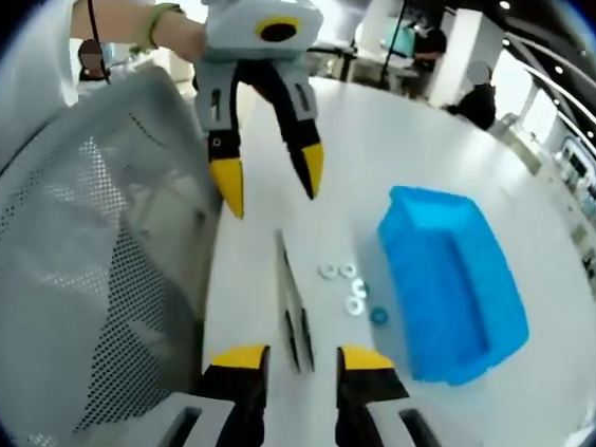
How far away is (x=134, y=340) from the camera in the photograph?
10.7cm

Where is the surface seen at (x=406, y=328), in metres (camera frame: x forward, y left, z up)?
(0.155, -0.090, -0.085)

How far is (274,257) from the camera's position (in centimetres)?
18.9

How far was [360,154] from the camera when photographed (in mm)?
314

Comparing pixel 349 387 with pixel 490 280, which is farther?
pixel 490 280

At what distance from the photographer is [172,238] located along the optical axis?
0.165 meters

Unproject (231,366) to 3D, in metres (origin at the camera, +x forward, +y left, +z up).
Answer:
(0.072, 0.026, -0.055)

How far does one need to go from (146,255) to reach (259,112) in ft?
1.094

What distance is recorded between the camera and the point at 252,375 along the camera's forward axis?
0.067 metres

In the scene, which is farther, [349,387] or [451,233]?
[451,233]

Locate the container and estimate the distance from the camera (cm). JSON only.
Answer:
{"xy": [446, 284], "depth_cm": 18.5}

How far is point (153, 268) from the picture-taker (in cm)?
14.0

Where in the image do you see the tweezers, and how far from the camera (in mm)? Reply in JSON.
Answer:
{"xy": [290, 304], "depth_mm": 164}

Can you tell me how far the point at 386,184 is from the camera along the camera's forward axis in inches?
10.84

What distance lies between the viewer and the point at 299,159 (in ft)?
0.588

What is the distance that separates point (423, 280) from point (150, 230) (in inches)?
8.17

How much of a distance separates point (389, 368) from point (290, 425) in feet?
0.312

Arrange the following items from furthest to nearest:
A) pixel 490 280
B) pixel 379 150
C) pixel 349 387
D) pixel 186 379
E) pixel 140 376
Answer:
pixel 379 150 → pixel 490 280 → pixel 186 379 → pixel 140 376 → pixel 349 387

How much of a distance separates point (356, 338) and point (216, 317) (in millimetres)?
108
